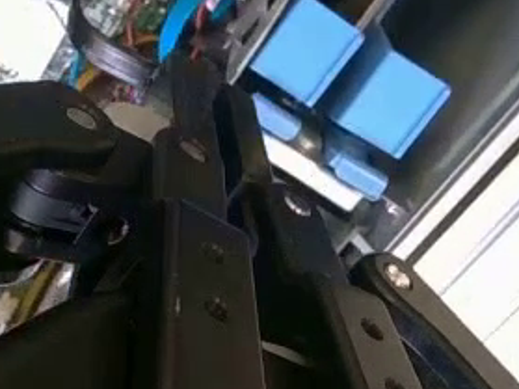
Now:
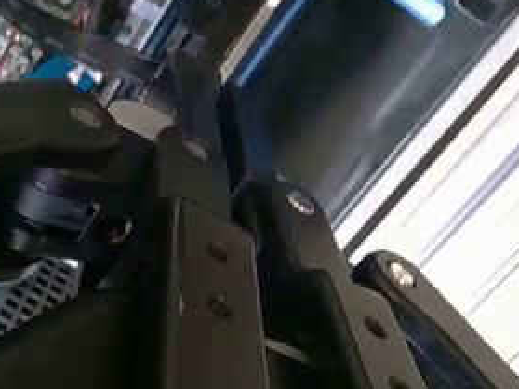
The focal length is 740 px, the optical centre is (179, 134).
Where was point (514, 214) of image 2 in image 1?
out of view
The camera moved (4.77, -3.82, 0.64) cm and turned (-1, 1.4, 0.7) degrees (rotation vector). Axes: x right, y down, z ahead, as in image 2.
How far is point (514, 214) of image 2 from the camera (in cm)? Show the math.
Match in image 1: out of view, so can't triangulate
Depth ≈ 36.0 cm
